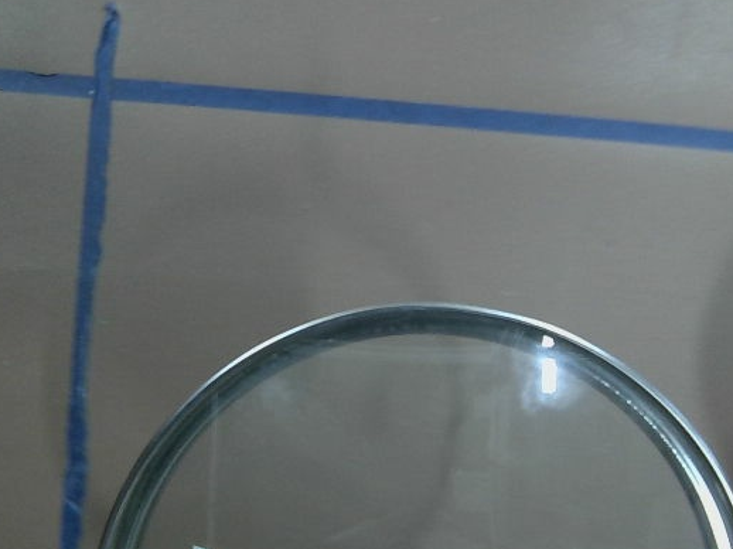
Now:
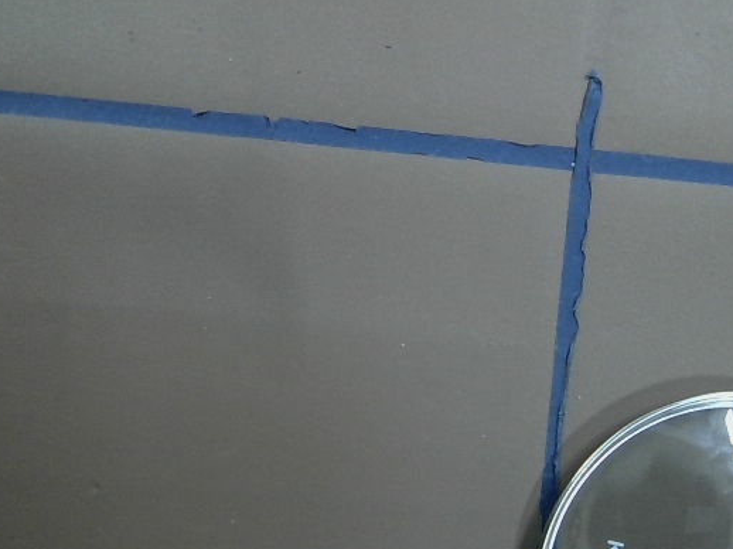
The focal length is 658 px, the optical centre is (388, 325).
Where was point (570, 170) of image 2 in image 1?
[90, 98]
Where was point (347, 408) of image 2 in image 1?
out of view
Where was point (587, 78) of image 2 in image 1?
[105, 10]
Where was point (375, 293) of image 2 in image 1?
out of view
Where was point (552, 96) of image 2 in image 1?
[70, 28]
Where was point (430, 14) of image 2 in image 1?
out of view
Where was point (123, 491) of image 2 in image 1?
out of view
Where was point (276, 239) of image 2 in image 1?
out of view
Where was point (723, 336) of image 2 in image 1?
[248, 257]
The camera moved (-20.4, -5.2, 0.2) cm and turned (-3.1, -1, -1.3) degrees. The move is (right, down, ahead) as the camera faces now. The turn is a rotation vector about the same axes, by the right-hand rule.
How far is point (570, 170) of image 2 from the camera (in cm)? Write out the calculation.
Match in image 1: (90, 98)
Lens distortion: small
With the camera's turn undone = (90, 98) rotated by (3.1, 1, 1.3) degrees = (103, 53)
Parallax in x = 103 − 570 = -467 px
Pixels from centre = 103 − 388 = -285 px
Depth = (focal length × move right − pixels from centre × move ahead) / parallax = (658 × (-20.4) − (-285) × 0.2) / (-467) = (-13423.2 − (-57)) / (-467) = -13366.2 / (-467) = 28.6 cm
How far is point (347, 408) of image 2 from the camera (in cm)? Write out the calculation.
Match in image 1: out of view, so can't triangulate
Depth ≈ 28.7 cm
